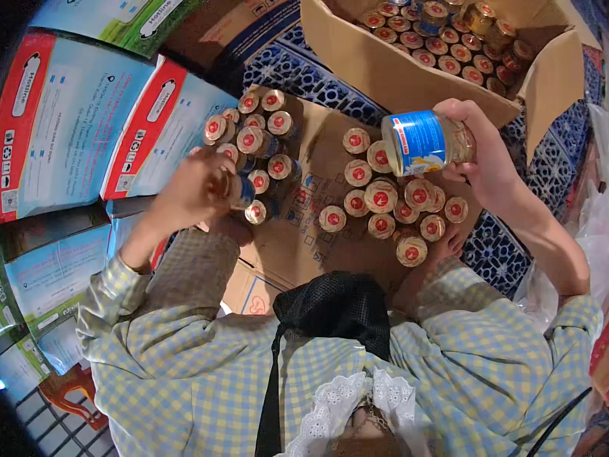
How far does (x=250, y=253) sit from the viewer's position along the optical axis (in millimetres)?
547

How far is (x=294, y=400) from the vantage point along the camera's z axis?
0.672ft

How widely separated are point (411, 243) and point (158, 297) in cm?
37.5

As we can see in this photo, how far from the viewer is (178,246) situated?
40.6 cm

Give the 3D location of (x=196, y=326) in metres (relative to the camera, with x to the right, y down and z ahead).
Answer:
(-0.135, 0.118, 0.248)

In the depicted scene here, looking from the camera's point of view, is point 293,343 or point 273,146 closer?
point 293,343

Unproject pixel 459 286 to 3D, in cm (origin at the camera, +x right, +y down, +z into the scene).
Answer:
(21.6, 8.3, 27.0)

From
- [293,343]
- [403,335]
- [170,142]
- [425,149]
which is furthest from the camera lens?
[170,142]

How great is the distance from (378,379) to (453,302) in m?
0.179

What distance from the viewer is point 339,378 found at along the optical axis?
0.203 m

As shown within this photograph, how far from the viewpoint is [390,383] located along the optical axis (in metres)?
0.177

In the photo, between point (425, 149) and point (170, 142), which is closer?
point (425, 149)

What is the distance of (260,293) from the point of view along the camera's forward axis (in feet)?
1.833

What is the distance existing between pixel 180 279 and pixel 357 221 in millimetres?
351

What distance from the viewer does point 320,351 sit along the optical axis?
11.47 inches

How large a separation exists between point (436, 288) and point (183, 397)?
1.223 feet

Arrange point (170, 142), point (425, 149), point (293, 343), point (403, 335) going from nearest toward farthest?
point (425, 149) → point (403, 335) → point (293, 343) → point (170, 142)

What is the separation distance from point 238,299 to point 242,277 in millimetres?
70

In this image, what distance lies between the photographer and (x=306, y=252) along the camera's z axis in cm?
51.3

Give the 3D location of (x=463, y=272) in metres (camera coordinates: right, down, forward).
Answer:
(0.228, 0.065, 0.278)

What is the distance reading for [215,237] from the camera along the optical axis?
1.430ft

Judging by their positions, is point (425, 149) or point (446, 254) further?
point (446, 254)

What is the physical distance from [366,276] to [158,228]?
281mm
